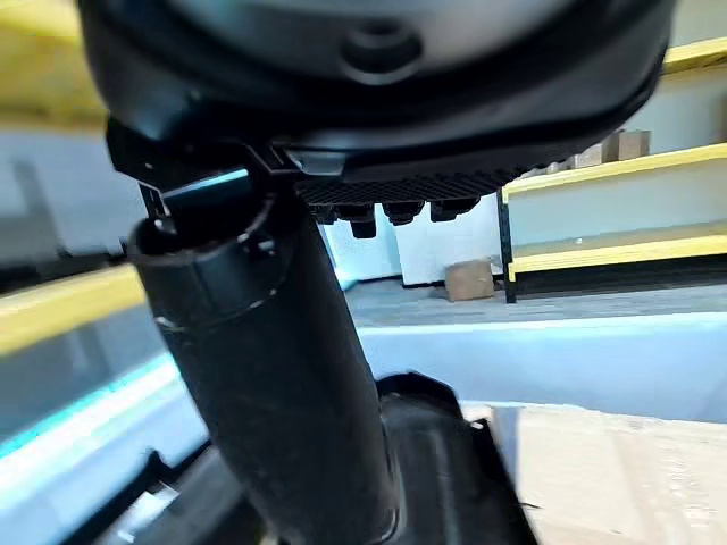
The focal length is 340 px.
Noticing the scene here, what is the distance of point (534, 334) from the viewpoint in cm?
29.2

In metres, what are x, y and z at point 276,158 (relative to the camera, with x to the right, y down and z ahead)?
(-0.015, -0.022, 0.060)

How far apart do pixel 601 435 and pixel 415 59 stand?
29.2 centimetres

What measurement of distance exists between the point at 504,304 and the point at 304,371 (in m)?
1.49

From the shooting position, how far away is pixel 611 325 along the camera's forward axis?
0.27 metres

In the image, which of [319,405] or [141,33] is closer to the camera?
[141,33]

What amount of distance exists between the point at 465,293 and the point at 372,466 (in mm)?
1643

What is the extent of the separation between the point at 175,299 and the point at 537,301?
1.51 m

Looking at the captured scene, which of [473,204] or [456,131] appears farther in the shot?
[473,204]

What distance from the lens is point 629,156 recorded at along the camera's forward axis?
1383 millimetres

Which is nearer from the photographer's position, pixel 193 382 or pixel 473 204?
pixel 193 382

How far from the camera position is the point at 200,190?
0.204 feet

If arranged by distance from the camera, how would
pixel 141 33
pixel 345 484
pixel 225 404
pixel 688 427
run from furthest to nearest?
1. pixel 688 427
2. pixel 345 484
3. pixel 225 404
4. pixel 141 33

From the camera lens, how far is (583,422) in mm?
256

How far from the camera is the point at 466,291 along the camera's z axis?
1.65m

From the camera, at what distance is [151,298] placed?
0.06m

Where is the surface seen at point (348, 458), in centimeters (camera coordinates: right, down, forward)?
(-0.3, 4.3, 8.4)

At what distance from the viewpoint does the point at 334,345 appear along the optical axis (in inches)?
2.78

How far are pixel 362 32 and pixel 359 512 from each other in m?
0.11

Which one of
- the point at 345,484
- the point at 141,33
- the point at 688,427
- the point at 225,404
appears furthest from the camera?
the point at 688,427

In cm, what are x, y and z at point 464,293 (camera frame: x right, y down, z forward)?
(49.9, 4.9, 165.4)

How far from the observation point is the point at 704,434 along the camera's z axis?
8.82 inches

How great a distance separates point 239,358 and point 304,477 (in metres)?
0.04
